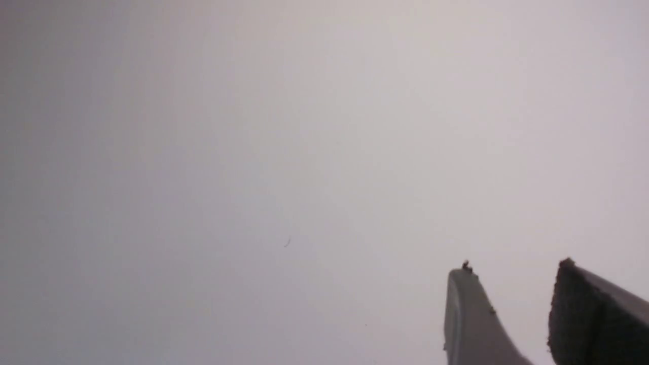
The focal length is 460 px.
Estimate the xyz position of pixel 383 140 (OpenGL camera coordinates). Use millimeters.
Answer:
(61, 64, -578)

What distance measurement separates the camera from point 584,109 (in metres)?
0.556

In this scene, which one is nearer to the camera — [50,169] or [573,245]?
[573,245]

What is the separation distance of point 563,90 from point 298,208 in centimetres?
35.4

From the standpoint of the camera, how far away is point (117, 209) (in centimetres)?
60.8

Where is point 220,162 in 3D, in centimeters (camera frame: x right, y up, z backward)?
(-14.7, 3.7, -59.7)

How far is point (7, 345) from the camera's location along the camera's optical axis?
2.007 ft

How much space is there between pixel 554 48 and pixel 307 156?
1.087ft

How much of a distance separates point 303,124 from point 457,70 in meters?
0.203

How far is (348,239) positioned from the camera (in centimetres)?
57.6

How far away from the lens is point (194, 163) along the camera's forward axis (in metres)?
0.600

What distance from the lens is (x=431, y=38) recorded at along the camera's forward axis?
22.79 inches

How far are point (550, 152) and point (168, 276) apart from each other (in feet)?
1.647

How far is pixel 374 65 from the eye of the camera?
1.916ft

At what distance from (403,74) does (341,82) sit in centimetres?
7.9

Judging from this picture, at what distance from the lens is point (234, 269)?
588 millimetres

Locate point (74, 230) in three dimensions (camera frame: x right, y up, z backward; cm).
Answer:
(-34.3, -5.3, -61.2)

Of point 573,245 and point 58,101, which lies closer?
point 573,245

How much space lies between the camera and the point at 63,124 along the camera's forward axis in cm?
62.1

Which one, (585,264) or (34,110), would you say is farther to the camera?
(34,110)

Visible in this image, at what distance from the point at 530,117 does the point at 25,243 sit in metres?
0.673
